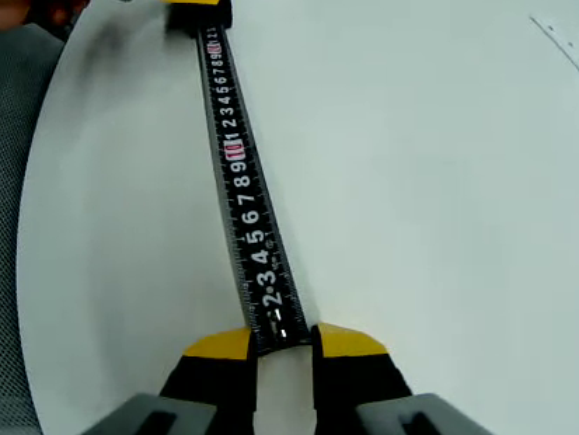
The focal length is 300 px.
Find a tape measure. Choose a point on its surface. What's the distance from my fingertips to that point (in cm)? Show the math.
Where the fingertips would meet: at (297, 322), depth: about 12.5 cm
Tape measure: at (269, 296), depth: about 11.7 cm
Ahead = object depth - fingertip depth = 11.7 - 12.5 = -0.8 cm
Right of the fingertips: about -1.2 cm
Down from the fingertips: about -1.6 cm
Total distance = sqrt(ahead^2 + right^2 + down^2) = sqrt((-0.8)^2 + (-1.2)^2 + (-1.6)^2) = 2.2 cm
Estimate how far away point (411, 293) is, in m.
0.130
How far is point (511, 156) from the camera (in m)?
0.158
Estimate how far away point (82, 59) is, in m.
0.241
